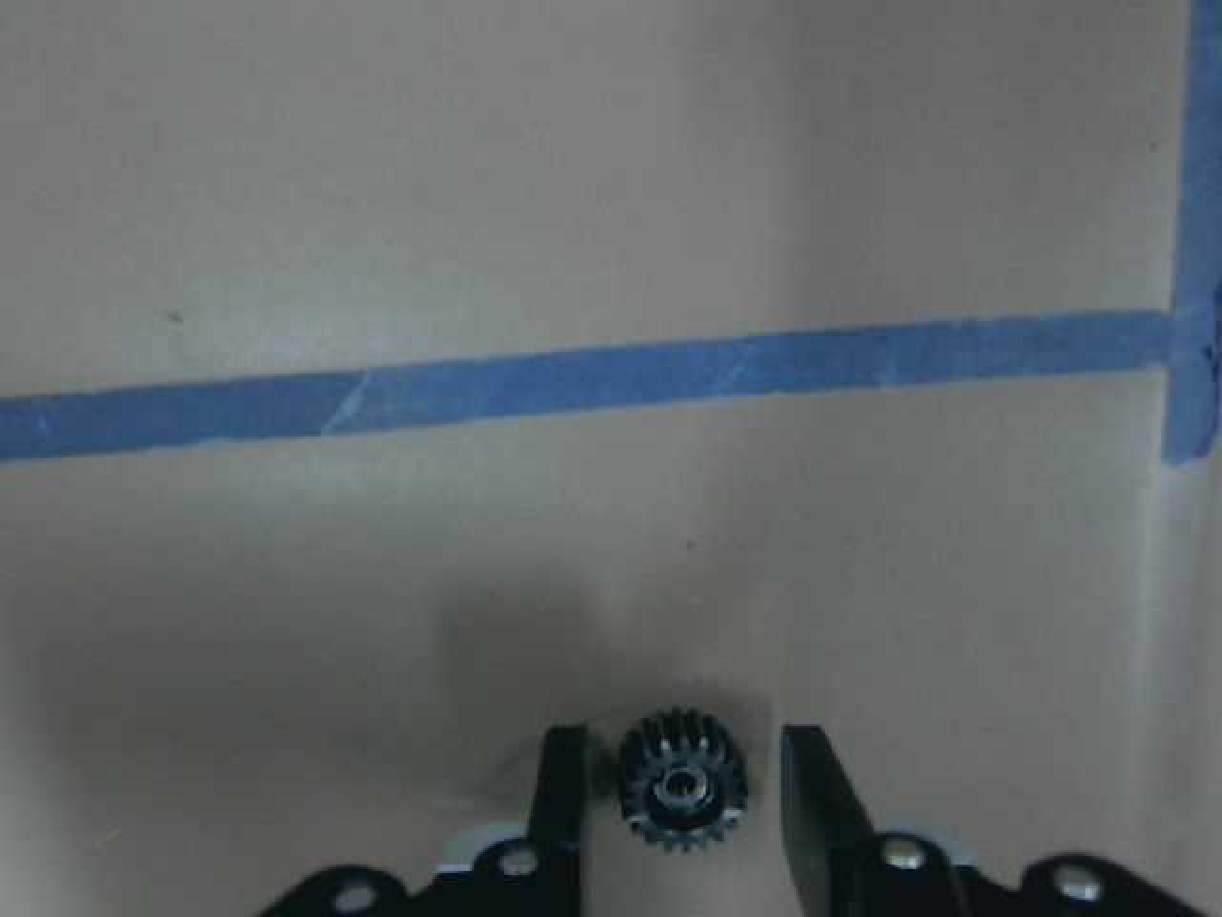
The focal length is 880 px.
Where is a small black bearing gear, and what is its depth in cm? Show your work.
Location: (680, 763)
Opposite edges: (620, 785), (744, 775)
Span in the image = √((744 − 620)² + (785 − 775)²) = 124 px
True span ≈ 2.2 cm
Distance = focal length × true span / span in the image = 880 × 2.2 / 124 = 15.6 cm
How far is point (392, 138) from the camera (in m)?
0.134
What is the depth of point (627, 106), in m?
0.135
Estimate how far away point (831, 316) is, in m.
0.144
